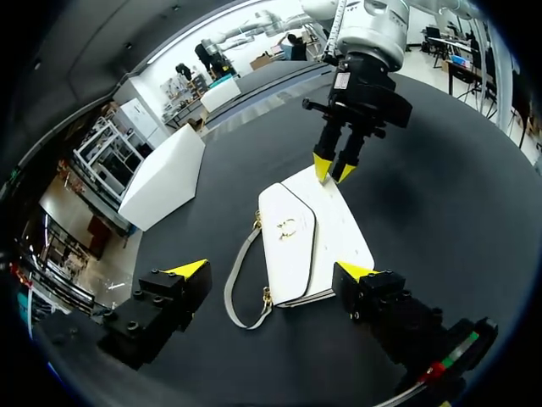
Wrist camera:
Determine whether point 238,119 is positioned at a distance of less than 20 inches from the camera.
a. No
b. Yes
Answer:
a.
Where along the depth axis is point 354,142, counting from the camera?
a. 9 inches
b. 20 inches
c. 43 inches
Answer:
a.
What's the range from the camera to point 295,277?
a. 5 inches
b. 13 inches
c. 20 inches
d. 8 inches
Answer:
d.
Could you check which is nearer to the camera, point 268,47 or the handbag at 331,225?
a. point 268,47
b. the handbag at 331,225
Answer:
b.
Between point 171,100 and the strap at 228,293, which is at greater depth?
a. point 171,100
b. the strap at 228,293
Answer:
a.
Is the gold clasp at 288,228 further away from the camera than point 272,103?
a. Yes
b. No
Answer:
b.
